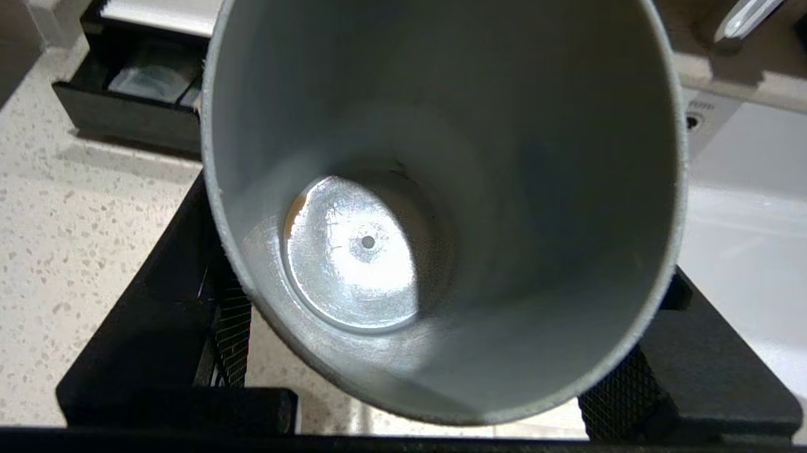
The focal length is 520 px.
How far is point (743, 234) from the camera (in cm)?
54.4
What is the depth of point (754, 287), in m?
0.51
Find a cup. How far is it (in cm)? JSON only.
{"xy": [440, 151], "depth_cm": 12.1}
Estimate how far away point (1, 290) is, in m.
0.28
